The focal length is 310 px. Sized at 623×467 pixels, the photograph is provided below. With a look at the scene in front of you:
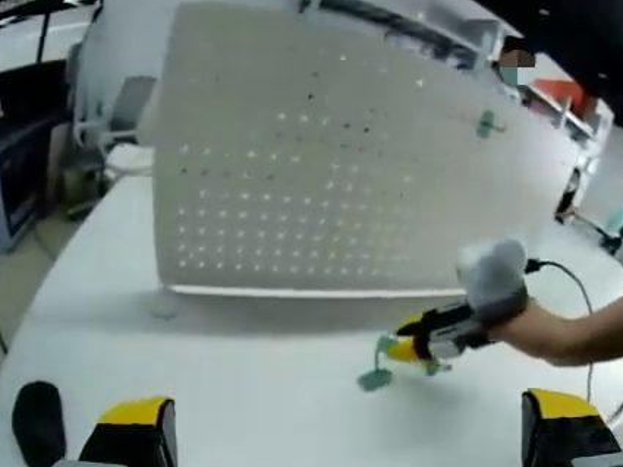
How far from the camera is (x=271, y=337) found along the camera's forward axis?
377 millimetres

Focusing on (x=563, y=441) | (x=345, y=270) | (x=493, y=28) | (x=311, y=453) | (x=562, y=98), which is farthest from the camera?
(x=562, y=98)

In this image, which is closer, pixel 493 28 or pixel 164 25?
pixel 164 25

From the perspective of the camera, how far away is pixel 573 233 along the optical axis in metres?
1.37

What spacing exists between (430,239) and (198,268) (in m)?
0.35

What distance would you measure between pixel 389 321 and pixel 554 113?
12.804 ft

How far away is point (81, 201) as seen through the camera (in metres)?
1.72

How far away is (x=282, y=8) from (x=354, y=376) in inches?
110.12

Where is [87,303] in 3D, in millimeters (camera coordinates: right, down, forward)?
(-313, 89, 341)

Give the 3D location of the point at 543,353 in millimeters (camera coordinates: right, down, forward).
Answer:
(221, 114, 222)

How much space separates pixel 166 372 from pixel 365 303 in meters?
0.31

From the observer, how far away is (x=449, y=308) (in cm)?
35.7

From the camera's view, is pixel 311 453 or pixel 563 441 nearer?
pixel 563 441

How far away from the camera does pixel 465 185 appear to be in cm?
42.7

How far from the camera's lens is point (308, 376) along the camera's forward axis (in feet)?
1.09

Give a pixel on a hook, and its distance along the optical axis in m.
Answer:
[485, 122], 0.379 m

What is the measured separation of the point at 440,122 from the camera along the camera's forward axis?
0.37 meters

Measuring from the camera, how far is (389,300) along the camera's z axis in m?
0.49
